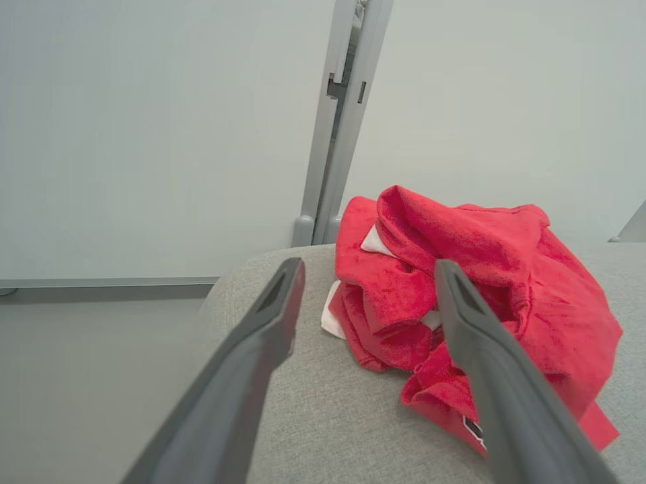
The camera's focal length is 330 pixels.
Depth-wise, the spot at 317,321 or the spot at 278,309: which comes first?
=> spot at 278,309
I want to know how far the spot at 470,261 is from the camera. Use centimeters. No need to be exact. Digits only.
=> 19
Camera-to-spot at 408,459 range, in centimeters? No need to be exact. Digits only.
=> 20
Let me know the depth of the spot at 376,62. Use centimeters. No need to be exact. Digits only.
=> 51
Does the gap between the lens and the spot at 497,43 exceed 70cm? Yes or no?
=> No.
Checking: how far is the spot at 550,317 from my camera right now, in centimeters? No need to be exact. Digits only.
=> 15
